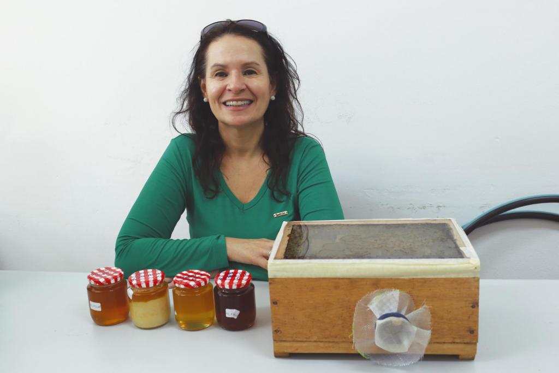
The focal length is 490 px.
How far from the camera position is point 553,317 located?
3.35 feet

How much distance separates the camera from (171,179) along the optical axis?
1.47 m

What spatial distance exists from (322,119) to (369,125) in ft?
0.57

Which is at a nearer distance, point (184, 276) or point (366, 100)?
point (184, 276)

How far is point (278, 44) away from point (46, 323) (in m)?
1.04

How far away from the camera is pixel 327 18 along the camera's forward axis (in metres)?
1.73

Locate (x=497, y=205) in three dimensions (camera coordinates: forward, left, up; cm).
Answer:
(176, -78, -7)

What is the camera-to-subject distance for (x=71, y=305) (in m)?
1.19

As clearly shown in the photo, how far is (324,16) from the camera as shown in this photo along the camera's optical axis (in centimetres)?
173

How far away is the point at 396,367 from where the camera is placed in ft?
2.83

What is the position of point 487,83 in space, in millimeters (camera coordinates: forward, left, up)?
(1673, -710, 350)

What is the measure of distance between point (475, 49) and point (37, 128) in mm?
1767

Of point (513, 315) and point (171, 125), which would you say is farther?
point (171, 125)

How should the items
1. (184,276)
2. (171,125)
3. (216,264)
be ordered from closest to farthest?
(184,276) < (216,264) < (171,125)

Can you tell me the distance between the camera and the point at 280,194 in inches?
58.7

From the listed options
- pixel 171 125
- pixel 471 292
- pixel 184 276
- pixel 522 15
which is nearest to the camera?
pixel 471 292

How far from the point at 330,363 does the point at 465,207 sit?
1093 millimetres

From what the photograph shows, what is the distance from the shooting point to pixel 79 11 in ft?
6.33

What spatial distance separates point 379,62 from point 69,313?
1.26 meters

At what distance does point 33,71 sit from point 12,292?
1108 mm

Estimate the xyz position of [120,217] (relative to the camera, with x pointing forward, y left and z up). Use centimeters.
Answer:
(210, 68, -13)

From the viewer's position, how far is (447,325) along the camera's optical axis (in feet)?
2.79

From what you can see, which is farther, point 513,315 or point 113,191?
point 113,191
